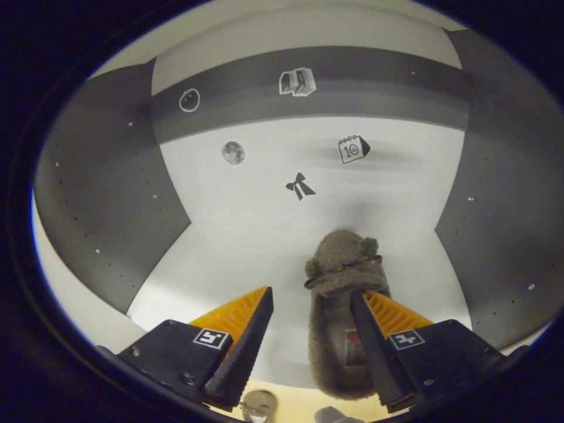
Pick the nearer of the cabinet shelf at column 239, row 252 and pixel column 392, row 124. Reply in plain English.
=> Pixel column 392, row 124 is in front.
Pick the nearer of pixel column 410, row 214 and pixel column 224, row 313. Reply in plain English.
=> Pixel column 224, row 313 is in front.
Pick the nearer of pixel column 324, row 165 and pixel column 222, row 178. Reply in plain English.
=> Pixel column 324, row 165 is in front.
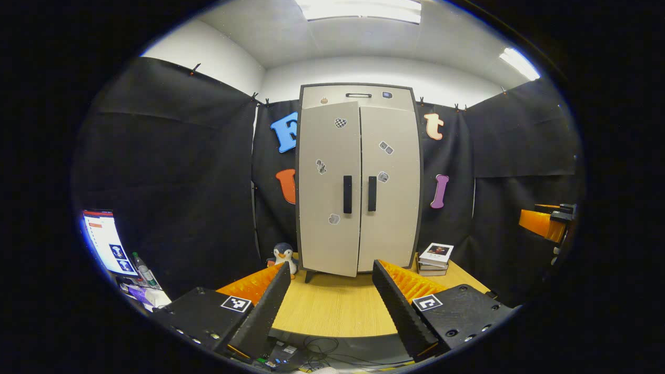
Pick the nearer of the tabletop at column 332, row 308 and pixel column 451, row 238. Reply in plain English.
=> The tabletop at column 332, row 308 is in front.
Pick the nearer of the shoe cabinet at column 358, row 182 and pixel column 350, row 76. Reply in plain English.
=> The shoe cabinet at column 358, row 182 is in front.
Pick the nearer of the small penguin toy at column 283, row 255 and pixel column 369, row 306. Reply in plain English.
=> Pixel column 369, row 306 is in front.
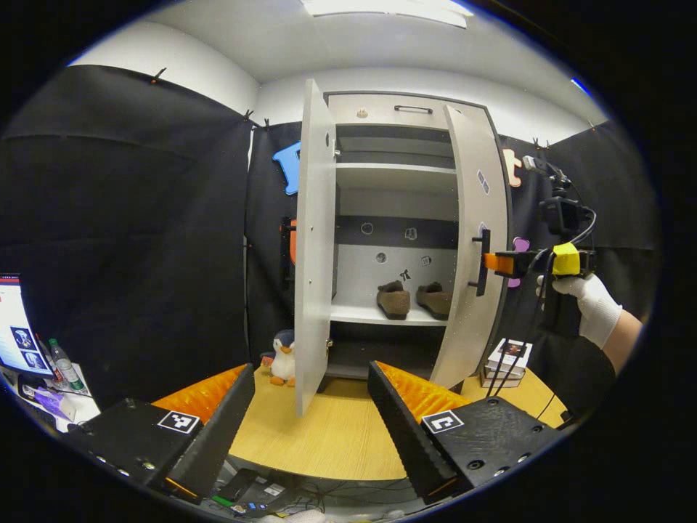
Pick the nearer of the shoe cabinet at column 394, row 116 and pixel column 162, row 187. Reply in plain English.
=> The shoe cabinet at column 394, row 116 is in front.
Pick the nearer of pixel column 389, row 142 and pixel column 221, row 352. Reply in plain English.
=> Pixel column 389, row 142 is in front.
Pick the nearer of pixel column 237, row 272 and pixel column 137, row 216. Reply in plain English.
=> Pixel column 137, row 216 is in front.
